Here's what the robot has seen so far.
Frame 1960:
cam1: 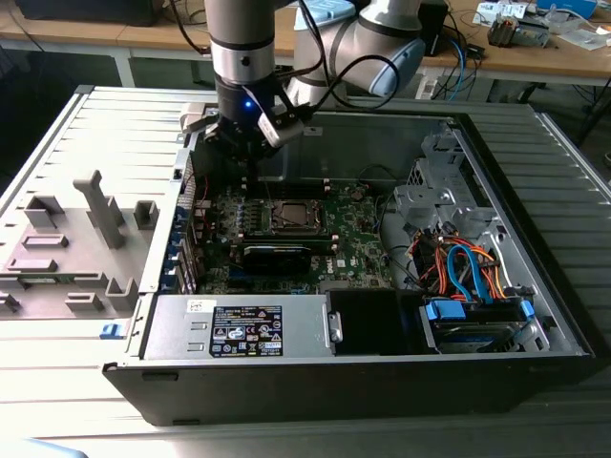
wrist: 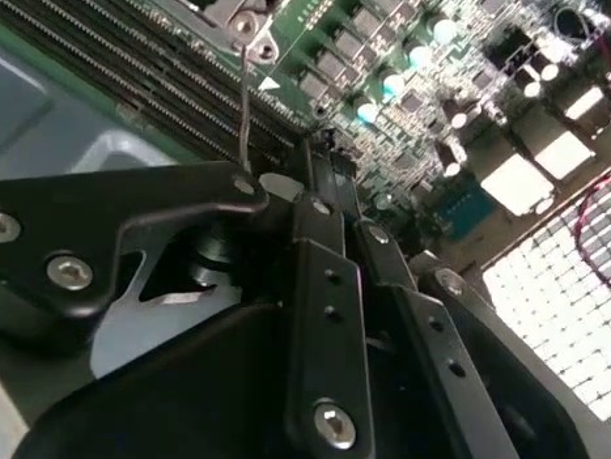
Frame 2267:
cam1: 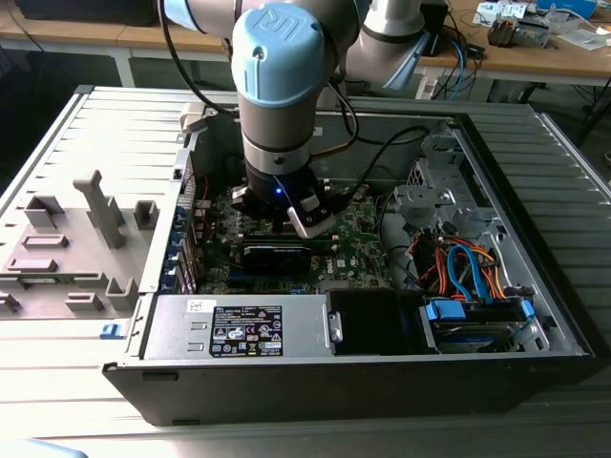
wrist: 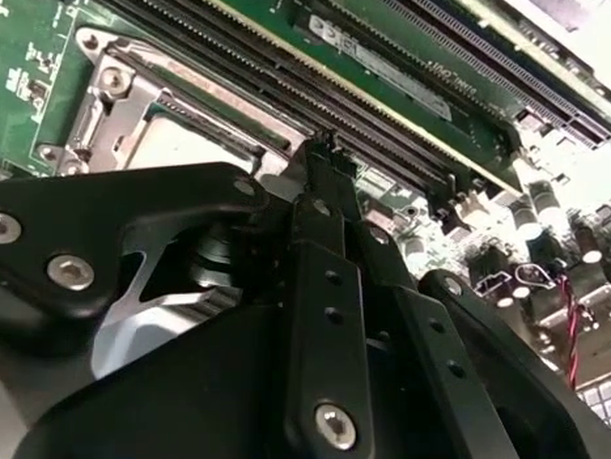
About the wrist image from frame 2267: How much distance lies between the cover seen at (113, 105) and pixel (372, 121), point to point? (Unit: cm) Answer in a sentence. The actual distance between the cover seen at (113, 105) and pixel (372, 121) is close to 8.7 cm.
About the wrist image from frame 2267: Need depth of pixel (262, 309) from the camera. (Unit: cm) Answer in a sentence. The picture puts pixel (262, 309) at a depth of 8.7 cm.
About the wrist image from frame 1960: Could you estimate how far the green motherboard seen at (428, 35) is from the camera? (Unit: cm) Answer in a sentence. Seen from the camera, the green motherboard seen at (428, 35) lies at a depth of 19.2 cm.
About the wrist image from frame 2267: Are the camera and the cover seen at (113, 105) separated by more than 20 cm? no
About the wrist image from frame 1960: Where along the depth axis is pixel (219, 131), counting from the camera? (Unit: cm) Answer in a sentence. Pixel (219, 131) sits 21.5 cm from the camera.
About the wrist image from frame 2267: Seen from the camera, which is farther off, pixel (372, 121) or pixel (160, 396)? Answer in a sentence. Measured from the camera, the farther of pixel (372, 121) and pixel (160, 396) is pixel (372, 121).
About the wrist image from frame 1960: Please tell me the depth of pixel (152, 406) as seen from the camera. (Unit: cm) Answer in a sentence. Pixel (152, 406) has a depth from the camera of 6.4 cm.
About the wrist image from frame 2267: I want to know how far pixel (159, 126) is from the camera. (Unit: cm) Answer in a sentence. Pixel (159, 126) lies at roughly 17.0 cm from the camera.
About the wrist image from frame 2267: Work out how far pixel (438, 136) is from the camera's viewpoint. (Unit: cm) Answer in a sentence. The camera sees pixel (438, 136) at a depth of 13.5 cm.
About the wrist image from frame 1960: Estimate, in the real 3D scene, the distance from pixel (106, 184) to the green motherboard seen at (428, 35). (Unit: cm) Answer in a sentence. A string stretched from pixel (106, 184) to the green motherboard seen at (428, 35) would measure 14.6 cm.
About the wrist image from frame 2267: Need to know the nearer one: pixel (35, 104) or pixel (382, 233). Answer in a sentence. Comparing pixel (35, 104) with pixel (382, 233), the nearer to the camera is pixel (382, 233).
